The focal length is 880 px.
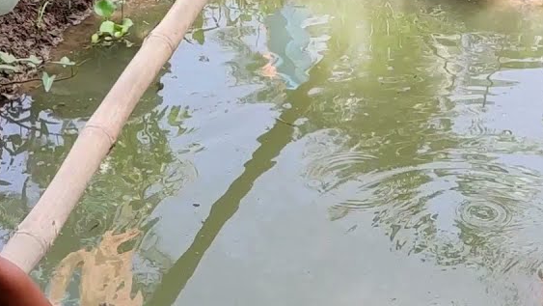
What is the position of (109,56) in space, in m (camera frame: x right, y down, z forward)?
(-0.91, -0.54, 4.94)

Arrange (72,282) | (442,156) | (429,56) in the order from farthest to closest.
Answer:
(429,56) > (442,156) > (72,282)

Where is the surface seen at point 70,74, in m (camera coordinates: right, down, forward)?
(-1.09, -0.43, 4.77)

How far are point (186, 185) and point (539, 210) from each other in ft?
4.83

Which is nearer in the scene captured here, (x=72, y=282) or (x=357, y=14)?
(x=72, y=282)

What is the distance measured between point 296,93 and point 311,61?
37 cm

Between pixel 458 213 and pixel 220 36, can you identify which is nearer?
pixel 458 213

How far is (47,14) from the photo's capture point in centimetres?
520

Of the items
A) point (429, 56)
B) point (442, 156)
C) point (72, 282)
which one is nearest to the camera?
point (72, 282)

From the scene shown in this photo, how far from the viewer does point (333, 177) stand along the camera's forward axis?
12.8ft

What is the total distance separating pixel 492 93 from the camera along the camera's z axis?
4.48m

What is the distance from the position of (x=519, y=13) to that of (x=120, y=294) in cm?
313

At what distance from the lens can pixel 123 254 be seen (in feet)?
11.5

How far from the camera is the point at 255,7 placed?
5484 millimetres

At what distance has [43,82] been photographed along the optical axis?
169 inches

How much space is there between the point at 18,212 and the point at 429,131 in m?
1.92

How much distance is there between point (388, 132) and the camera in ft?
13.8

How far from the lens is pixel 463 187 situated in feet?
12.6

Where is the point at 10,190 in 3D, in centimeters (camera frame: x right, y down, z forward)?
(-118, 17, 391)

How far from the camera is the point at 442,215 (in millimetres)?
3672

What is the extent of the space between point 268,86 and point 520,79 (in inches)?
49.8

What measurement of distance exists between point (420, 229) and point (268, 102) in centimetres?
118

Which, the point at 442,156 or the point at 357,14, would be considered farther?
the point at 357,14
